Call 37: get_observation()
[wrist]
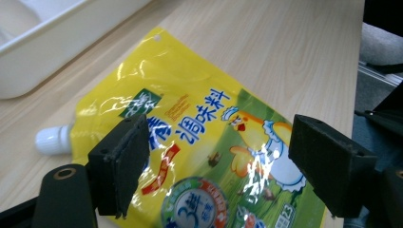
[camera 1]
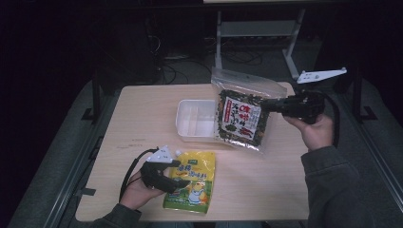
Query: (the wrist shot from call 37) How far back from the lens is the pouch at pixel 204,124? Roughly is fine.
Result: About 0.16 m
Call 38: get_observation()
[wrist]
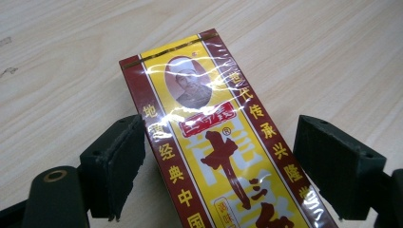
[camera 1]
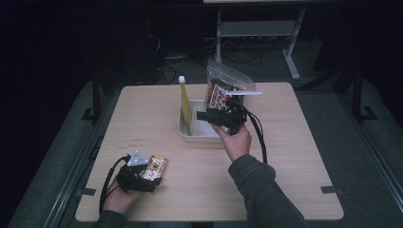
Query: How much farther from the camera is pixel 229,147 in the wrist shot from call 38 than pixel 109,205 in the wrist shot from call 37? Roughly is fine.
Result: 0.03 m
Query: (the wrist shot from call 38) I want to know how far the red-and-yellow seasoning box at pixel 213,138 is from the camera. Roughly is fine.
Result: About 0.10 m
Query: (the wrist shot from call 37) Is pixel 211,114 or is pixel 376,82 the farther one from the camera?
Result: Pixel 376,82
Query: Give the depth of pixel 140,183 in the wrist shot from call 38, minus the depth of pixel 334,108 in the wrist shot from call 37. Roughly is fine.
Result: -0.10 m
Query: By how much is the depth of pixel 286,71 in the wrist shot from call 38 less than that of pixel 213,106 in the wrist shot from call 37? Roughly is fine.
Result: 0.03 m
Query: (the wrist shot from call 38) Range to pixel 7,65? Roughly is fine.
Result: About 0.14 m
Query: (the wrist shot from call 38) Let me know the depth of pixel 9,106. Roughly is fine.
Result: About 0.13 m
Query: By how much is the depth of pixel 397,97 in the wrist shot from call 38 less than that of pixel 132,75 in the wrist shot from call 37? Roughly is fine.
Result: 0.05 m
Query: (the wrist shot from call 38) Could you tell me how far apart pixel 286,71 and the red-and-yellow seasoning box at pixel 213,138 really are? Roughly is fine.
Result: About 0.08 m
